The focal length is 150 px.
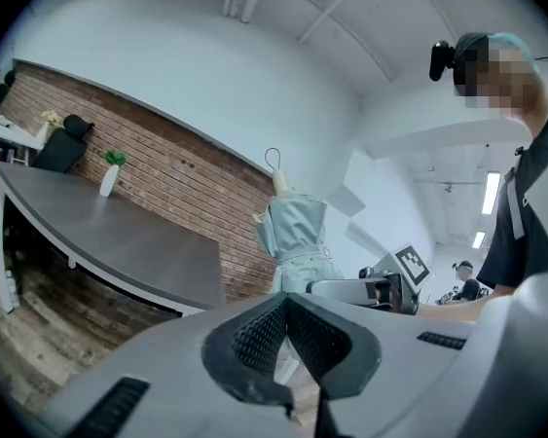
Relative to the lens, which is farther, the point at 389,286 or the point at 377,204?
the point at 377,204

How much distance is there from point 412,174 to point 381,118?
1983mm

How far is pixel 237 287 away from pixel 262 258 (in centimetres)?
35.4

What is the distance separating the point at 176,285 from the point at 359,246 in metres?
1.946

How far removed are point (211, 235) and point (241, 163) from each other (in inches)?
25.21

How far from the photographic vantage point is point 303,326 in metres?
0.079

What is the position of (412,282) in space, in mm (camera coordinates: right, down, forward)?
(166, 78, 124)

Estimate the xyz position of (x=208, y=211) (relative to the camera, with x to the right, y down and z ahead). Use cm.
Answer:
(-51.7, -5.9, 112.8)

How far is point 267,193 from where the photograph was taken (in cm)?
129.5

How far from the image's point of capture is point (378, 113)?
119.5cm

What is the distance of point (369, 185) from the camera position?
4.198ft

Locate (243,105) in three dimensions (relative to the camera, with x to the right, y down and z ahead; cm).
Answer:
(-25.7, -90.7, 101.1)

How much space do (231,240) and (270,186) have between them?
0.582m

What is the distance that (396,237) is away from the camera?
6.680ft

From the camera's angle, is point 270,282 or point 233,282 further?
point 270,282

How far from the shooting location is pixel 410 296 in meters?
0.117

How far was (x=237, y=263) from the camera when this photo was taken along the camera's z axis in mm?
1246

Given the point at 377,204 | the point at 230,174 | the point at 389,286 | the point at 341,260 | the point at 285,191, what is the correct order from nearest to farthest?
the point at 389,286 < the point at 285,191 < the point at 230,174 < the point at 341,260 < the point at 377,204

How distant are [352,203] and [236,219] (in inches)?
43.04

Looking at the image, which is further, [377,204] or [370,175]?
[377,204]

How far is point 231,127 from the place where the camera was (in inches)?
39.35

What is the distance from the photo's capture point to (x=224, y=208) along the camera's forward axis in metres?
1.171

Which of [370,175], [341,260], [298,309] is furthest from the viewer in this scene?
[341,260]
